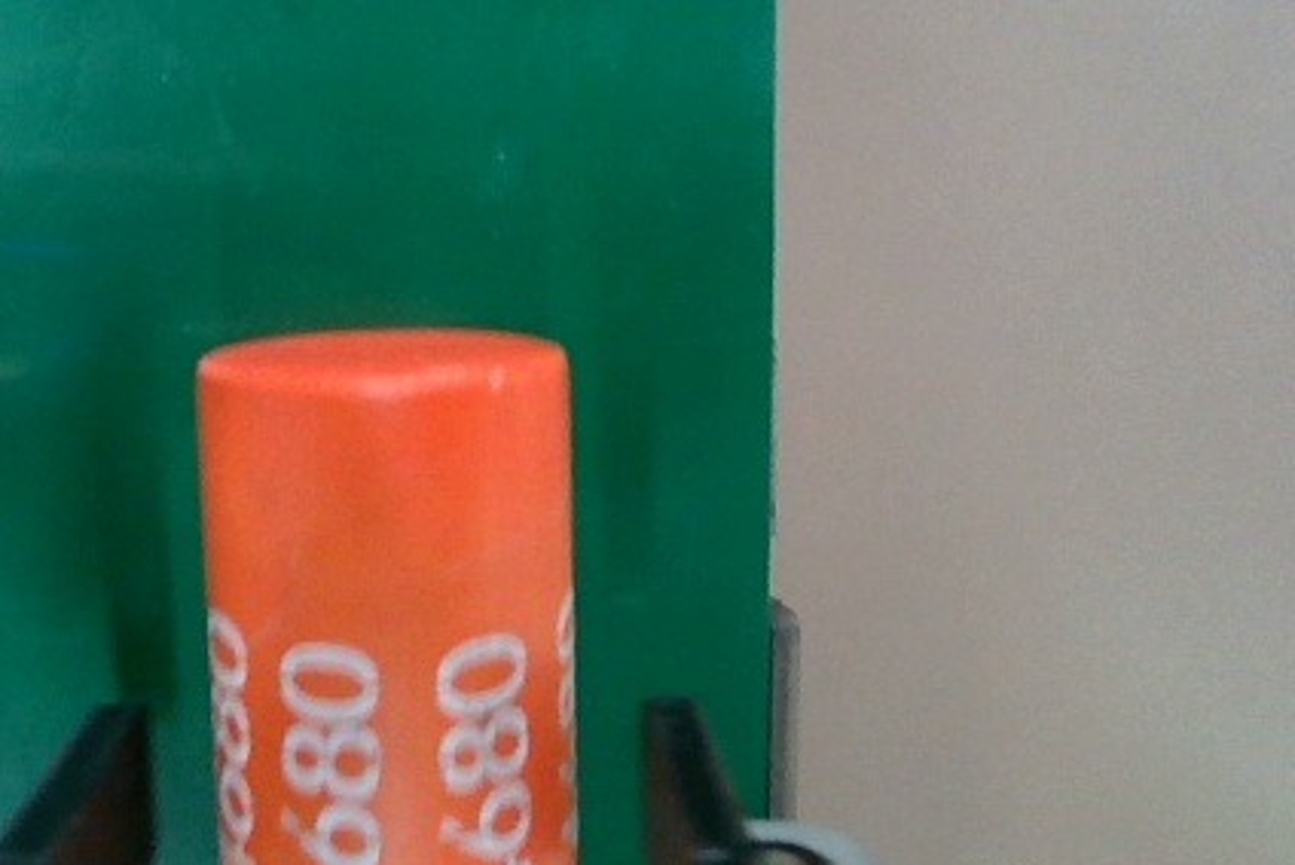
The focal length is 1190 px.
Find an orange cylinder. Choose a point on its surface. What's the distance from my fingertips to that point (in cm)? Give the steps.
Where the fingertips would meet: pixel (399, 754), depth ~ 16.4 cm
Orange cylinder: pixel (386, 469), depth ~ 12.1 cm
Ahead = object depth - fingertip depth = 12.1 - 16.4 = -4.3 cm
Right of the fingertips ~ 0.1 cm
Down from the fingertips ~ -4.6 cm
Total distance = sqrt(ahead**2 + right**2 + down**2) = sqrt((-4.3)**2 + 0.1**2 + (-4.6)**2) = 6.3 cm
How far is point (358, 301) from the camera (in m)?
0.166
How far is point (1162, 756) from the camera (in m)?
0.305
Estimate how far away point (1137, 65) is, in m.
0.284
